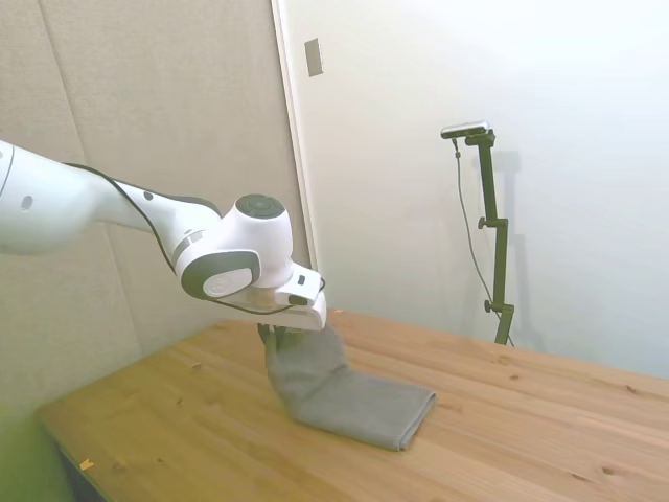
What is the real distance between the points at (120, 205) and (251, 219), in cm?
17.5
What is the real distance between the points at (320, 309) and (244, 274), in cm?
16.8
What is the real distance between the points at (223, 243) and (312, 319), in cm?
23.0
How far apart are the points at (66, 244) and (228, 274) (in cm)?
19.2
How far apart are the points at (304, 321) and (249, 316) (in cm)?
10.0
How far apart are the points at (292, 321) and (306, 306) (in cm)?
6.0
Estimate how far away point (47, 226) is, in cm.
40.9
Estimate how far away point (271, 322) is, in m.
0.734
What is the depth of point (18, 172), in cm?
38.8
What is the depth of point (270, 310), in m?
0.715
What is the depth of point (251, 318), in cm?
73.4
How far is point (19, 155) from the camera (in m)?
0.399
